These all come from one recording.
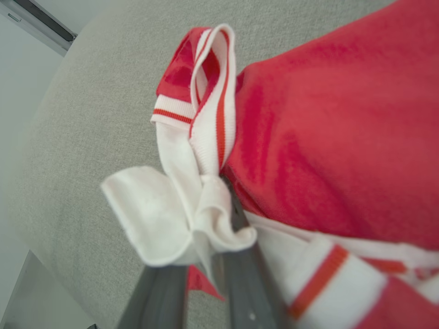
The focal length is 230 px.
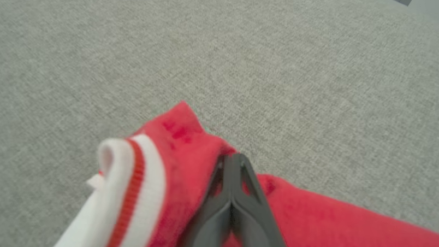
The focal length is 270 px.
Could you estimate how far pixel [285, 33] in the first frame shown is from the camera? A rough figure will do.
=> about 7 in
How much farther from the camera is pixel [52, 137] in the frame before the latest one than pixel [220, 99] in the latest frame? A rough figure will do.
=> 7 in
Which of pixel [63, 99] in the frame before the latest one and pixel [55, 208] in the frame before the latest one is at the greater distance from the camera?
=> pixel [63, 99] in the frame before the latest one
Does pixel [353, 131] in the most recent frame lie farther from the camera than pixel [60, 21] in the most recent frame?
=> no
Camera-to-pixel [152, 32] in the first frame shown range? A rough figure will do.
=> about 11 in
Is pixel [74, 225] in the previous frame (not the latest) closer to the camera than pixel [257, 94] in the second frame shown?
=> no
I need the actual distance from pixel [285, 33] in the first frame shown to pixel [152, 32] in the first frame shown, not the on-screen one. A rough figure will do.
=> about 7 in
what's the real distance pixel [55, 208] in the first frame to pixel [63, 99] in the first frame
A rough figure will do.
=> about 8 in
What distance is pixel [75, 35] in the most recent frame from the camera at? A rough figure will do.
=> about 6 in
